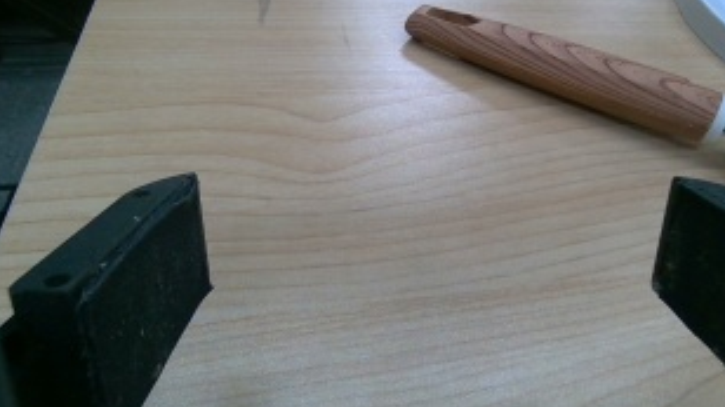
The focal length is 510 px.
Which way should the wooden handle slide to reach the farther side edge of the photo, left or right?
left
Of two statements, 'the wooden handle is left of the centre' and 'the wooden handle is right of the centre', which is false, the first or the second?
the first
